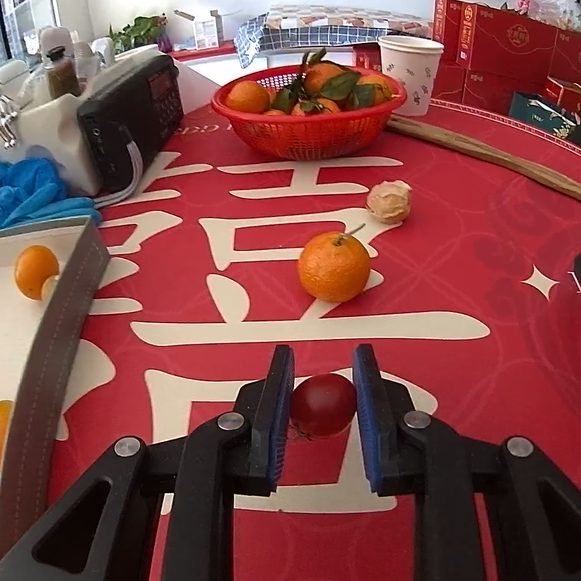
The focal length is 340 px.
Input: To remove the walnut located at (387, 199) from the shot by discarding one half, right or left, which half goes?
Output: right
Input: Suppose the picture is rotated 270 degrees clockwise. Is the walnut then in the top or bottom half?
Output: top
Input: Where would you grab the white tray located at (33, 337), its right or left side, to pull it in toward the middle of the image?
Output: right
